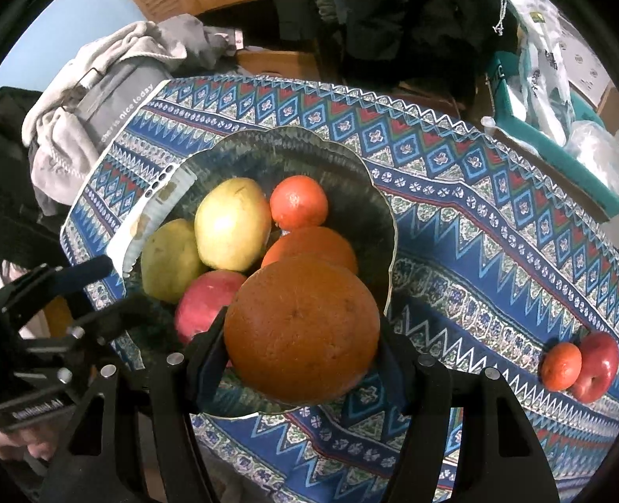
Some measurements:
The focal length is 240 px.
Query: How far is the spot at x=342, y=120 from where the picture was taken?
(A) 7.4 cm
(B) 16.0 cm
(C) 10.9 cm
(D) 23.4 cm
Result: D
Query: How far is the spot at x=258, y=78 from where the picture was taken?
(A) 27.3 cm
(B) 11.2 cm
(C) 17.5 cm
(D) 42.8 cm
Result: A
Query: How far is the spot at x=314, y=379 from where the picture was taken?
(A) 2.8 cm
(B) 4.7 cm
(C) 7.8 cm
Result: C
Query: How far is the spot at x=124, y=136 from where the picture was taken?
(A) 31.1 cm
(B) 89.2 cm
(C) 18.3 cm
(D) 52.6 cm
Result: A
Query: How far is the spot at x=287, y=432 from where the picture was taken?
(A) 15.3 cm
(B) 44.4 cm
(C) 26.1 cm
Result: A
